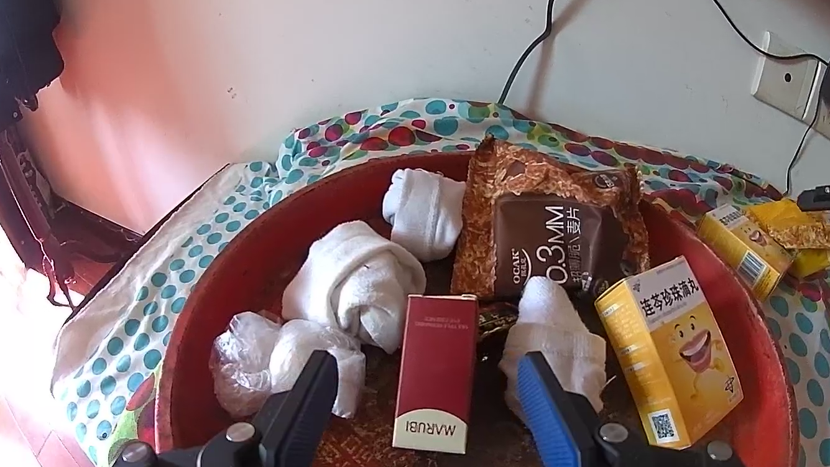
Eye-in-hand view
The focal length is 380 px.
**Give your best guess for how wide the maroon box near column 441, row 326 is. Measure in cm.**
2.8 cm

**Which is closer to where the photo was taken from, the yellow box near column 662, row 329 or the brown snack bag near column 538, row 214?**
the yellow box

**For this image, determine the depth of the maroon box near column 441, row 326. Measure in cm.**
15.0 cm

